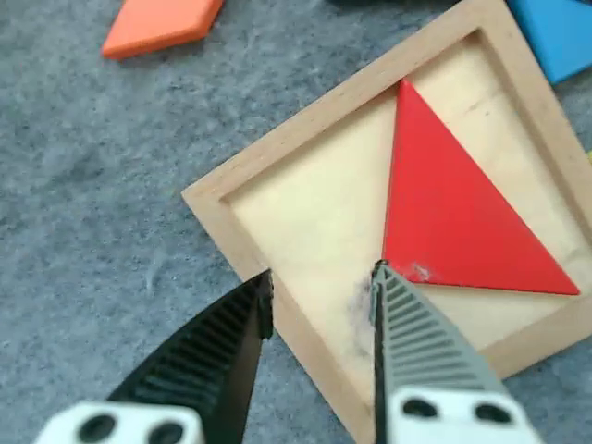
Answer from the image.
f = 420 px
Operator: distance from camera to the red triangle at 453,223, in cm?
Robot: 14.2 centimetres.
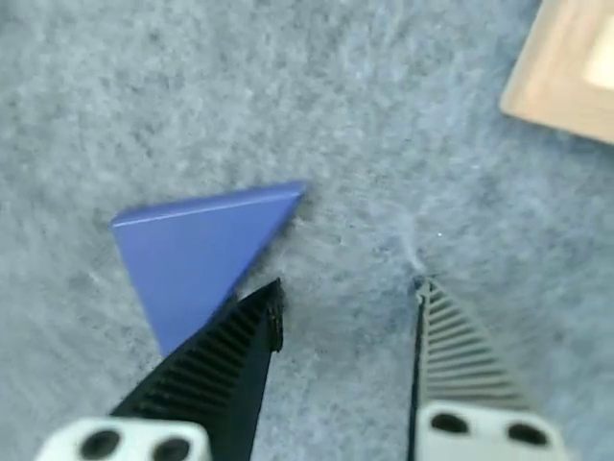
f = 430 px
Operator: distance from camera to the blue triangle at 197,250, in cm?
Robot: 10.6 centimetres.
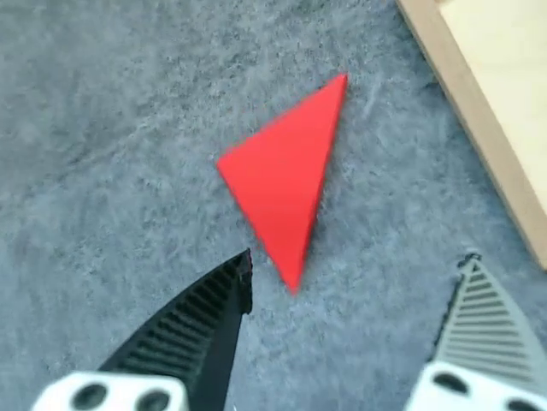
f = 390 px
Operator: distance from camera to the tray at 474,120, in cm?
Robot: 14.4 centimetres.
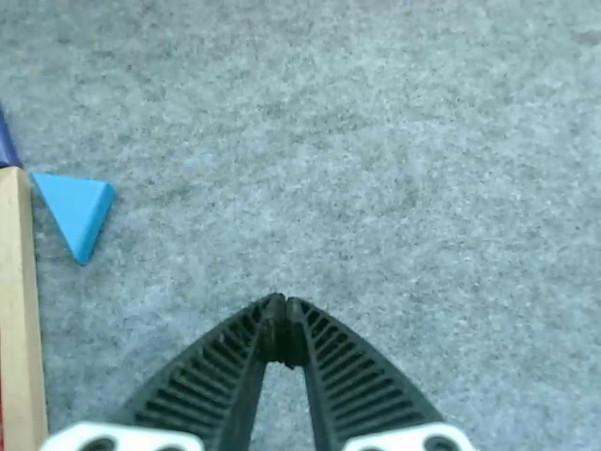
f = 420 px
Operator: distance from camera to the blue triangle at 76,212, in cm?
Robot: 16.5 centimetres.
